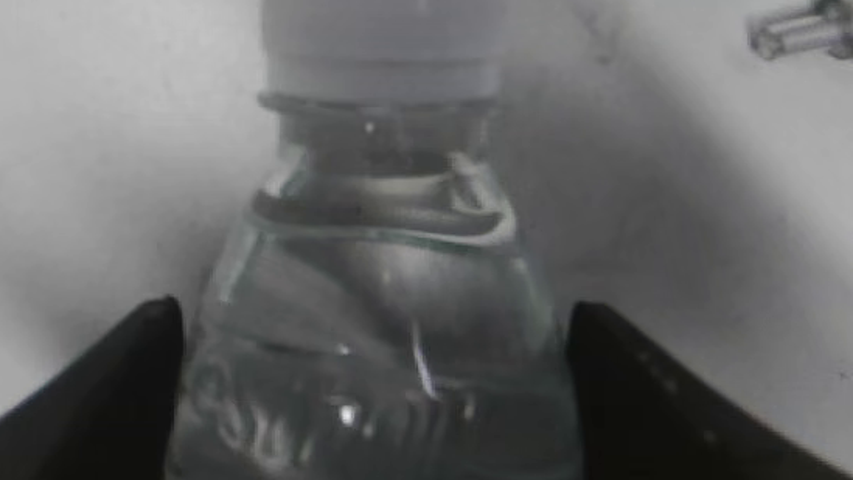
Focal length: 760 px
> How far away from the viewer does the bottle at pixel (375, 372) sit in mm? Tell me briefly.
Close to 101 mm.
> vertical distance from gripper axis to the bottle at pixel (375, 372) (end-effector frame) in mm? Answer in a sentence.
Offset is 13 mm up.
